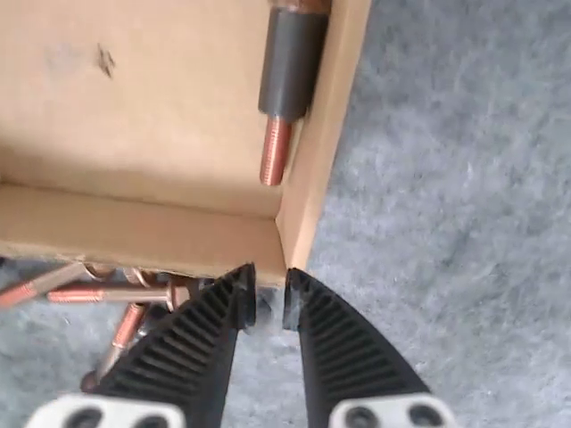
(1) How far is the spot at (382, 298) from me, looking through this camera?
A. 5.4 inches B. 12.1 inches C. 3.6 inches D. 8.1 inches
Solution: D
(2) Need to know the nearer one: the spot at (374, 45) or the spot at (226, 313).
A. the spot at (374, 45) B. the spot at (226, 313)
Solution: B
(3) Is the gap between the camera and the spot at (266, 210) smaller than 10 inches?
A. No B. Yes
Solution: B
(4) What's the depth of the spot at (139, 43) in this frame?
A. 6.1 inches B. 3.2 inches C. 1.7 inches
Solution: A
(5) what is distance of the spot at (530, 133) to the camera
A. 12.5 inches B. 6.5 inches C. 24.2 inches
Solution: B
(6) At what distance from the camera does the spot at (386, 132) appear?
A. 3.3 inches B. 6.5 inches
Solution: B
